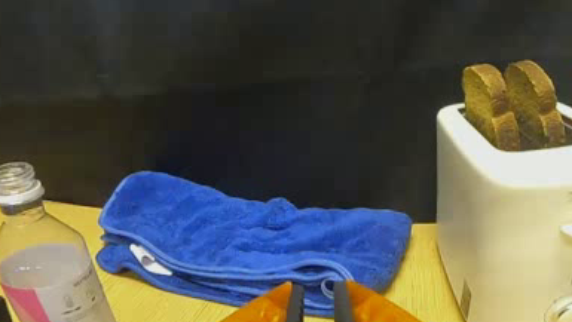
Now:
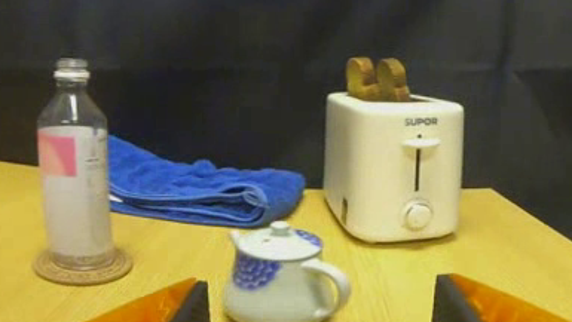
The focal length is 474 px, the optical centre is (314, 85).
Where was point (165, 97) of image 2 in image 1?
[221, 122]
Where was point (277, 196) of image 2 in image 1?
[369, 269]
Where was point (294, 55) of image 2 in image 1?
[385, 51]
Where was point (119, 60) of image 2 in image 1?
[153, 81]
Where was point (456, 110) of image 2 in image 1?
out of view
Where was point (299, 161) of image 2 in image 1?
[404, 191]
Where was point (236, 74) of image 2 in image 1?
[311, 87]
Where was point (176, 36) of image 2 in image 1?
[221, 43]
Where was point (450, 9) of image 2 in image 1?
out of view
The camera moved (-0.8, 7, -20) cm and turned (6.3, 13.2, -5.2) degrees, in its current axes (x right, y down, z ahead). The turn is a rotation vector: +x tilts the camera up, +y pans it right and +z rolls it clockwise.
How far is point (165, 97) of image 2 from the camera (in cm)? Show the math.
Match in image 1: (221, 122)
Lens distortion: too large to triangulate
Depth by eye ~ 68.9 cm
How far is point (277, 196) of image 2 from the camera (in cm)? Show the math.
Match in image 1: (369, 269)
Lens distortion: too large to triangulate
Depth by eye ~ 53.8 cm
